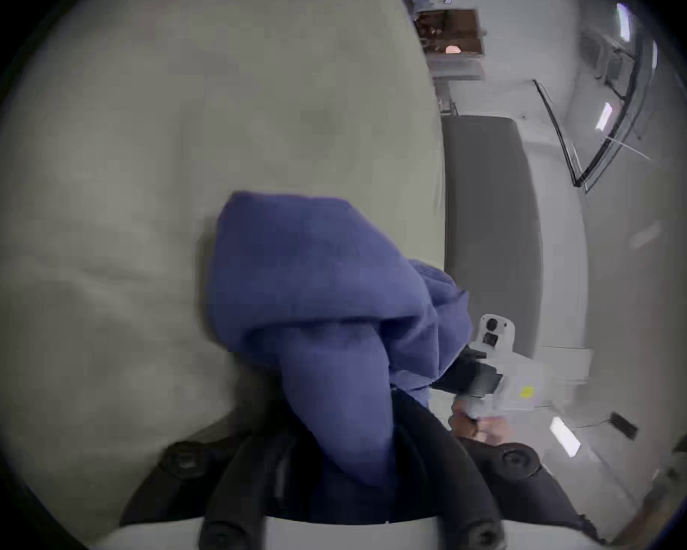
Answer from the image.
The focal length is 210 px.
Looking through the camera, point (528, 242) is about 29 inches away.
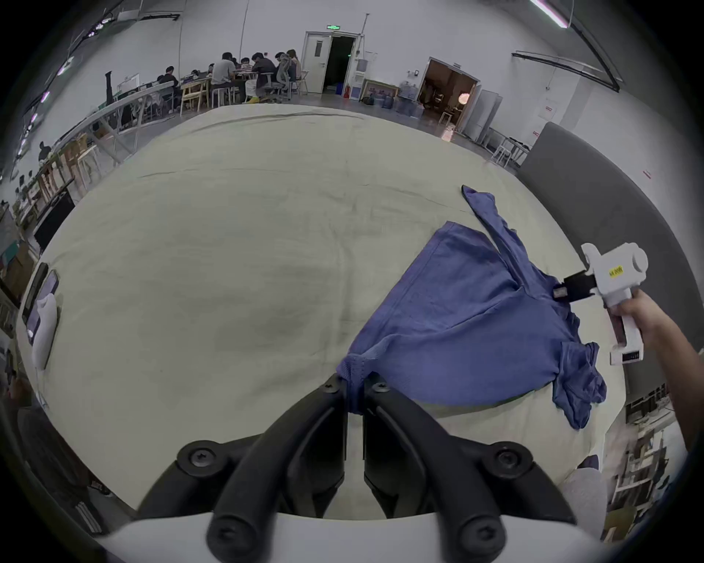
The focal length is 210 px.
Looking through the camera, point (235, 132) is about 19 inches away.
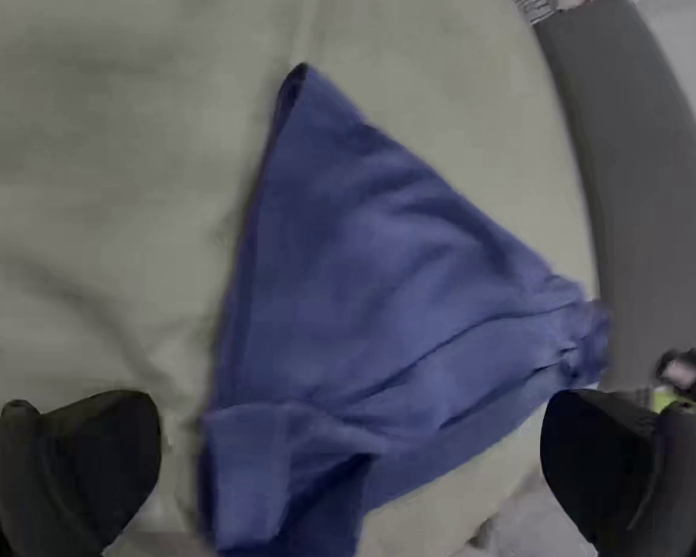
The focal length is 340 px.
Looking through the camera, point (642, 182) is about 30 inches away.
